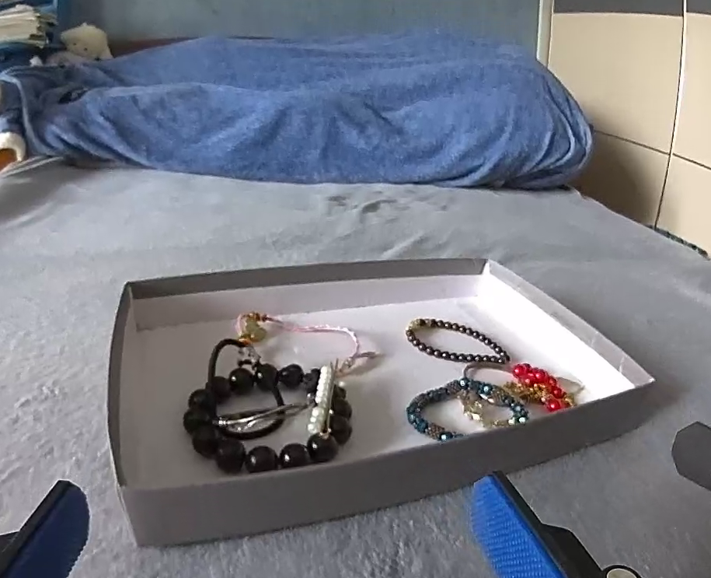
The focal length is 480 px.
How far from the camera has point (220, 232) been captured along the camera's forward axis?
0.515m

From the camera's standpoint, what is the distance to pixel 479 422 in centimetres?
25.3

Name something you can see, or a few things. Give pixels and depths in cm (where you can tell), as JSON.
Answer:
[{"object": "dark purple bead bracelet", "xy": [457, 338]}, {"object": "teal bead bracelet", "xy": [437, 408]}, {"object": "pearl clip", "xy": [322, 397], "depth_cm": 23.1}, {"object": "shallow grey tray", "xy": [321, 510], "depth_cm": 17.3}, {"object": "rumpled blue blanket", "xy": [305, 108], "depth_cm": 94.7}, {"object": "pink cord bracelet", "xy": [305, 326]}]

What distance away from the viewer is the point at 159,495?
0.459 ft

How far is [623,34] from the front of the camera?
1414mm

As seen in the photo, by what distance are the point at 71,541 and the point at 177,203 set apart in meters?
0.597

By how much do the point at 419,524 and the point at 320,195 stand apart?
2.036ft

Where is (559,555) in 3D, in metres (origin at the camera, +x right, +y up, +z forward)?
(0.041, -0.048, 0.075)

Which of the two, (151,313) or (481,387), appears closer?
(481,387)

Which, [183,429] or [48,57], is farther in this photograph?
[48,57]

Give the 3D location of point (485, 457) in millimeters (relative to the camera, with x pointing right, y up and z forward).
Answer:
(60, -72, 198)

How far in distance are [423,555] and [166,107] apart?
3.182 feet

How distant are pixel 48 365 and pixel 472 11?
2.061 metres

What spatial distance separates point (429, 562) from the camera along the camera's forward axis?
166 millimetres

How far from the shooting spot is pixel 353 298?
1.186 ft

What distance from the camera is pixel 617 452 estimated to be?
0.241 meters

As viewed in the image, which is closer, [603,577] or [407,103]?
[603,577]

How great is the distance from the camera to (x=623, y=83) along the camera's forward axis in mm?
1473
